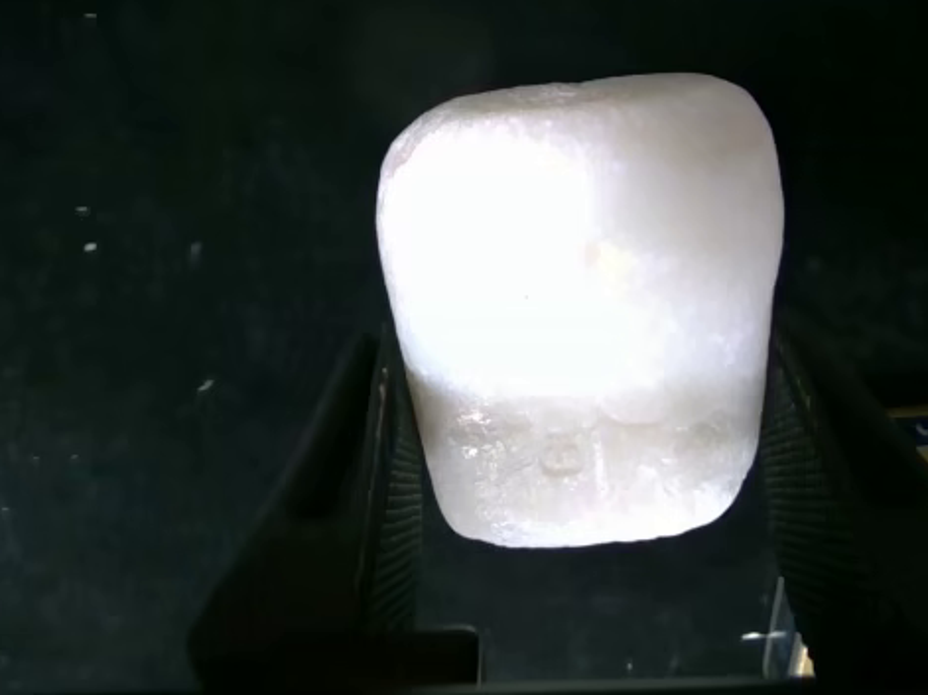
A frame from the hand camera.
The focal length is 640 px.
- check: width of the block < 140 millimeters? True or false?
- True.
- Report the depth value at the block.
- About 99 millimeters.
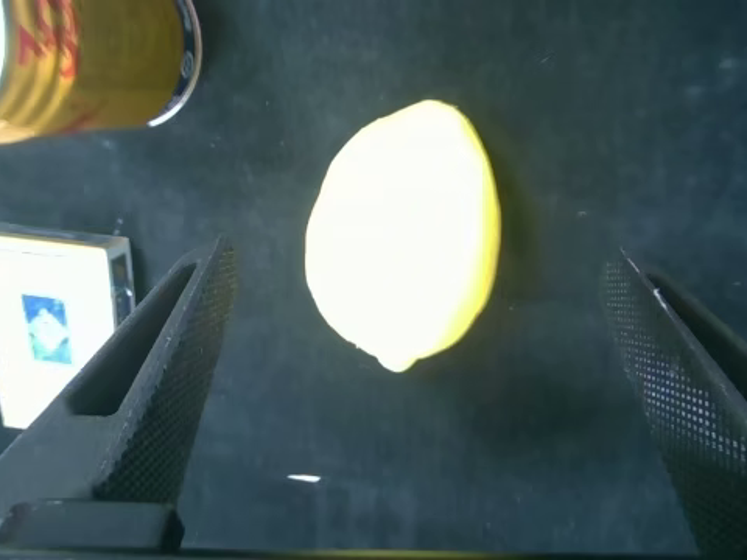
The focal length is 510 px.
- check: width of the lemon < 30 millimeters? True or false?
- False.
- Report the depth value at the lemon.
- About 155 millimeters.
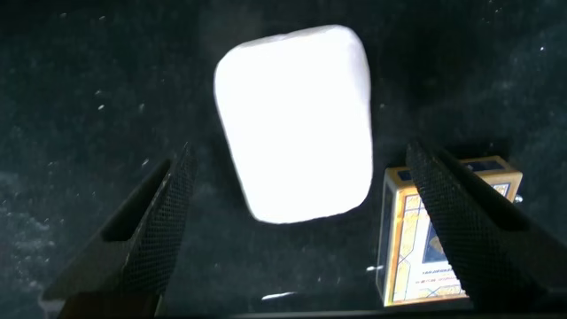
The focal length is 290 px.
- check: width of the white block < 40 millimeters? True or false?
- False.
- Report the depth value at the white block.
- About 113 millimeters.
